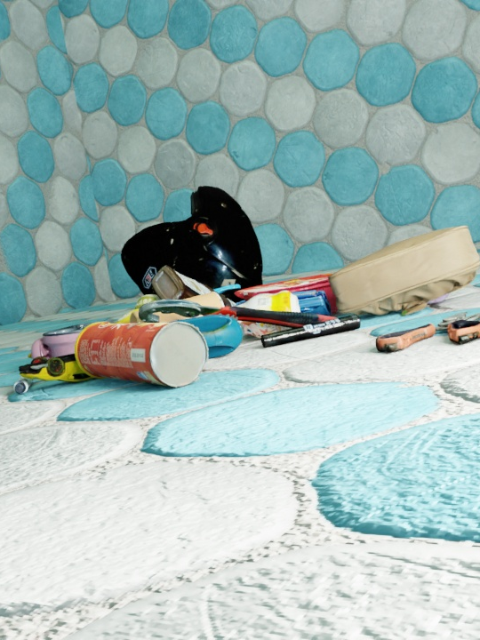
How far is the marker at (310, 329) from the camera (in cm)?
105.4
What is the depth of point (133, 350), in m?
0.90
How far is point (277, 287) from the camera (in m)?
1.31
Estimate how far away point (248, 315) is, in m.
1.07
